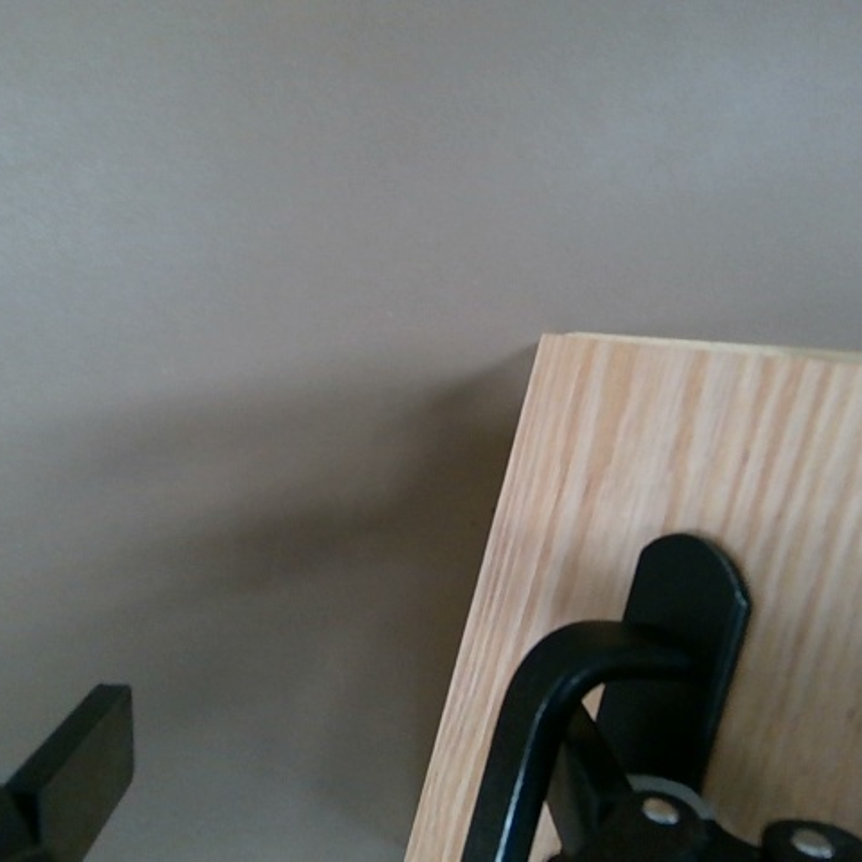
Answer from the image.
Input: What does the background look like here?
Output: It is a plain, smooth greyish surface with soft shadows across it.
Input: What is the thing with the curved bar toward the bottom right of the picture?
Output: A black lever handle
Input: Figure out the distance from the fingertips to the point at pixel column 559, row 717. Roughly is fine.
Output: 6 cm
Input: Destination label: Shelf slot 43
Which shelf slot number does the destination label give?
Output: The label gives shelf slot 43.
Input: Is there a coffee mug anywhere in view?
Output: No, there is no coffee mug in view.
